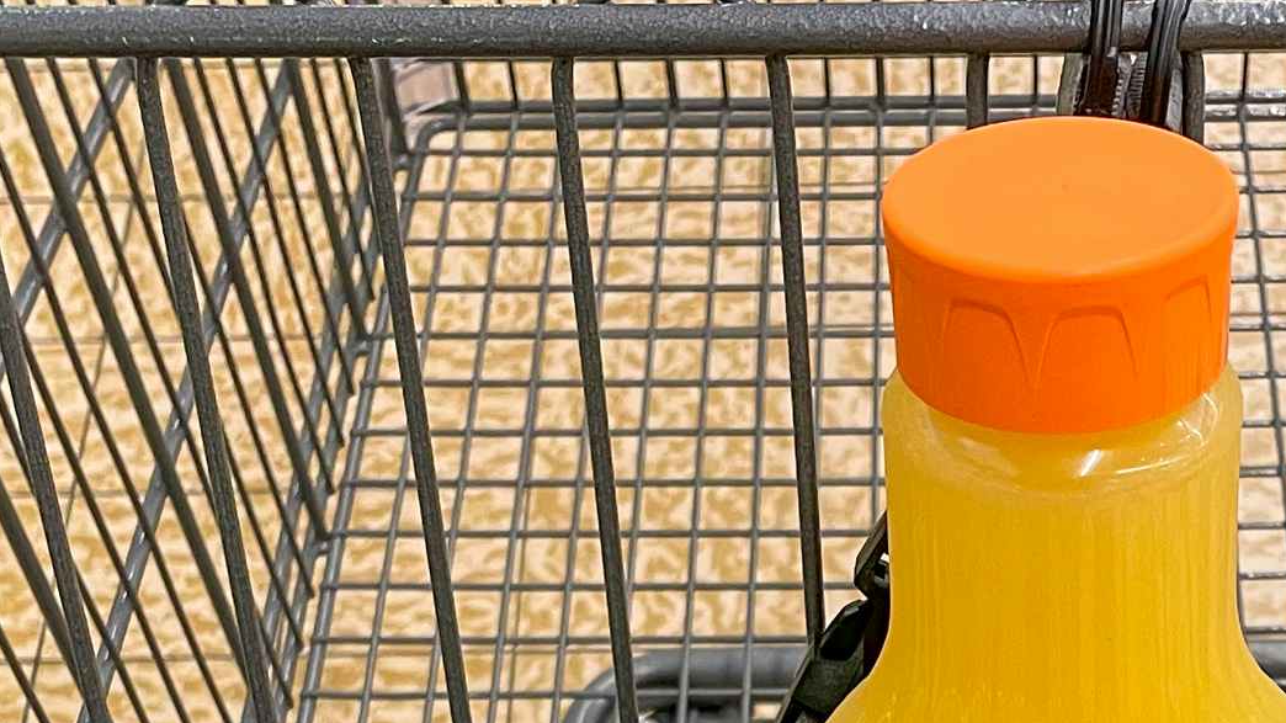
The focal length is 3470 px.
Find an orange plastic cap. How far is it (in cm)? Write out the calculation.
Location: (1059, 274)
Edges: (893, 281), (1231, 264)
Size in the image = sqrt((1231 - 893)^2 + (281 - 264)^2) = 338 px
True size: about 5.9 cm
Depth = focal length * true size / size in the image = 3470 * 5.9 / 338 = 60.6 cm
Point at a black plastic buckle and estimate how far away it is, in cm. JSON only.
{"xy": [824, 680], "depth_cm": 75.1}
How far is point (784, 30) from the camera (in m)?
0.657
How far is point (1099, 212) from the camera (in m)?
0.606
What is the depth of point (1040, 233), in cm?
60.2
